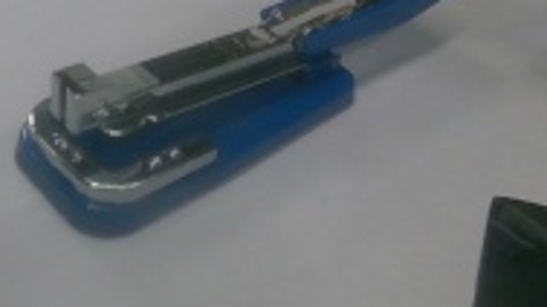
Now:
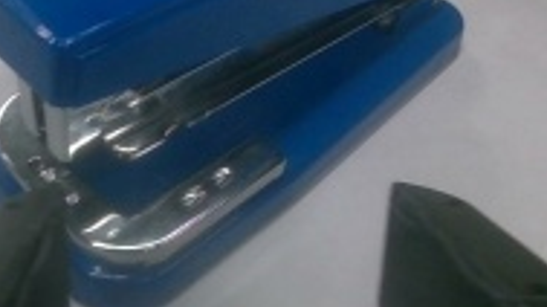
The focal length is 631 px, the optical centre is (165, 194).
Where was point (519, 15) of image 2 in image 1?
[400, 82]
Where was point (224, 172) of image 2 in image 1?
[175, 152]
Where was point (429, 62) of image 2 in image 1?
[327, 104]
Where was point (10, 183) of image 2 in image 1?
[35, 152]
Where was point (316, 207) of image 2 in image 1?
[240, 187]
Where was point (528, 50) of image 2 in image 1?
[402, 104]
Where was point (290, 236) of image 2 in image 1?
[220, 203]
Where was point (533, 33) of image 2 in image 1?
[408, 94]
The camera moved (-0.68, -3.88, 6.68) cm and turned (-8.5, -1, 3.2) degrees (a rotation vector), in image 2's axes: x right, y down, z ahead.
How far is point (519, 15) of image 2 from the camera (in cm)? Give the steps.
In image 1: (400, 82)
Lens distortion: small
Corrected for the turn = (400, 82) rotated by (8.5, 1, -3.2) degrees = (413, -33)
Shift in x = 413 − 519 = -106 px
Pixels from centre = 413 − 165 = 248 px
Depth = (focal length × move right − pixels from centre × move ahead) / shift = (631 × (-0.68) − 248 × 6.68) / (-106) = (-429.08 − 1656.64) / (-106) = -2085.72 / (-106) = 19.7 cm
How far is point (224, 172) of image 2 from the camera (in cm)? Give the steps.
In image 1: (175, 152)
Lens distortion: small
Corrected for the turn = (175, 152) rotated by (8.5, 1, -3.2) degrees = (181, 56)
Shift in y = 56 − 172 = -116 px
Pixels from centre = 56 − 194 = -138 px
Depth = (focal length × move down − pixels from centre × move ahead) / shift = (631 × (-3.88) − (-138) × 6.68) / (-116) = (-2448.28 − (-921.84)) / (-116) = -1526.44 / (-116) = 13.2 cm
